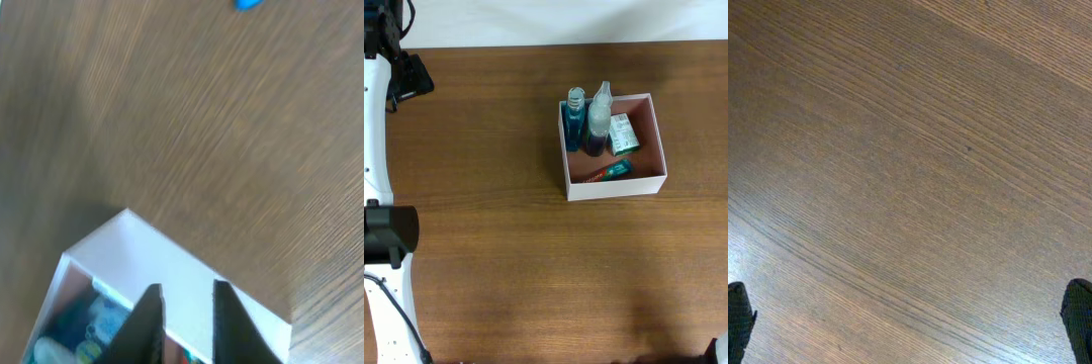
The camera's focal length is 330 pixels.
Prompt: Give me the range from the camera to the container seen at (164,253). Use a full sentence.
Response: From the viewpoint of this photo, the container seen at (164,253) is 0.299 metres away.

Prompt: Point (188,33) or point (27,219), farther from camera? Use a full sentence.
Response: Between point (188,33) and point (27,219), the object deeper in the scene is point (27,219).

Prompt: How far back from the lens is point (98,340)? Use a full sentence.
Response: Along the camera's viewing axis, point (98,340) is 0.302 metres out.

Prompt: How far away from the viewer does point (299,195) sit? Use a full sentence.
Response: The picture puts point (299,195) at a depth of 0.260 metres.

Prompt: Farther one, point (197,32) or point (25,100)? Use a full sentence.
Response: Between point (197,32) and point (25,100), the greater distance from the camera belongs to point (25,100).

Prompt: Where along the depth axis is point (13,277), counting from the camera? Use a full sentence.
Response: The z-distance from the camera to point (13,277) is 0.442 metres.

